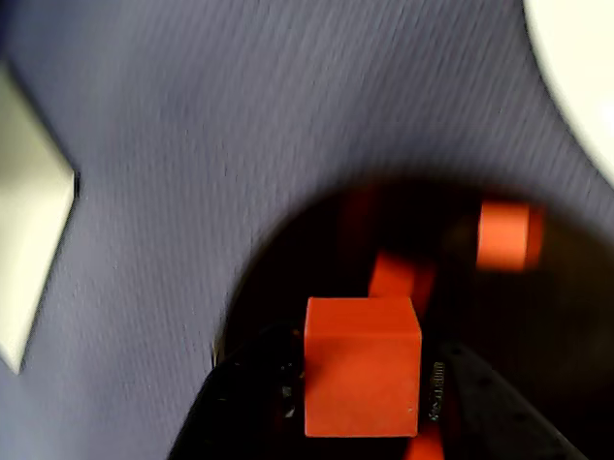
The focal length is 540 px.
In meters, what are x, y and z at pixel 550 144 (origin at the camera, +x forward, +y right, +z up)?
(0.201, 0.101, 0.036)

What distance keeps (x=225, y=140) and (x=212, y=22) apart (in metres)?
0.069

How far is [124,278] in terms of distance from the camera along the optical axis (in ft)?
1.015

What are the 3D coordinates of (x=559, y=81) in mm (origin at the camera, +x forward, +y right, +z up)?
(190, 102, 61)

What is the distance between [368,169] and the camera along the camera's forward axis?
0.237 m

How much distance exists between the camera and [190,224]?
282 mm

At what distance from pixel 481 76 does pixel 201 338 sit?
7.69 inches

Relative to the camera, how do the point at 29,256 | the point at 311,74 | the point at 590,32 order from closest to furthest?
the point at 590,32, the point at 311,74, the point at 29,256

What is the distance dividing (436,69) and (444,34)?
1.7 cm

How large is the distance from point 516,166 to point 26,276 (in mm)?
338

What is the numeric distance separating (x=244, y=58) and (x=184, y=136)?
0.055 meters

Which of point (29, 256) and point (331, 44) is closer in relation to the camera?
point (331, 44)

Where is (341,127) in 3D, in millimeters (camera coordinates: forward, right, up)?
(242, 16, 47)

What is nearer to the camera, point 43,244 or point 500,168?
point 500,168

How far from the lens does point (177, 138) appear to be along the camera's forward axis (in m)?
0.284

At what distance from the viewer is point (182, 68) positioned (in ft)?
0.917

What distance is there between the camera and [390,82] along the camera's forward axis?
0.230 meters

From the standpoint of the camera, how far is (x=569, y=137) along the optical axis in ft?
0.646

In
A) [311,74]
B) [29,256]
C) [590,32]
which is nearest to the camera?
[590,32]

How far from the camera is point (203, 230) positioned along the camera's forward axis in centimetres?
27.8

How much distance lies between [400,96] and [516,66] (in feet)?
0.181

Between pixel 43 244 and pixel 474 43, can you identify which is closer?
pixel 474 43

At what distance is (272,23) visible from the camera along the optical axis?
0.830 ft
